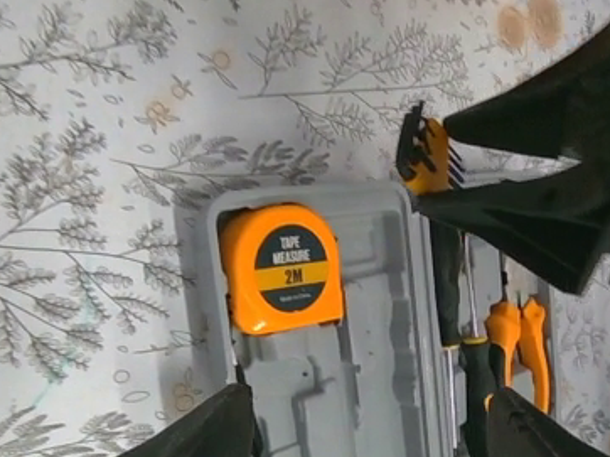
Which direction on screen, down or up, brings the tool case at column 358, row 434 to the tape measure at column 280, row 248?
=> up
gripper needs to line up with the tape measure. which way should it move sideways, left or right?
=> left
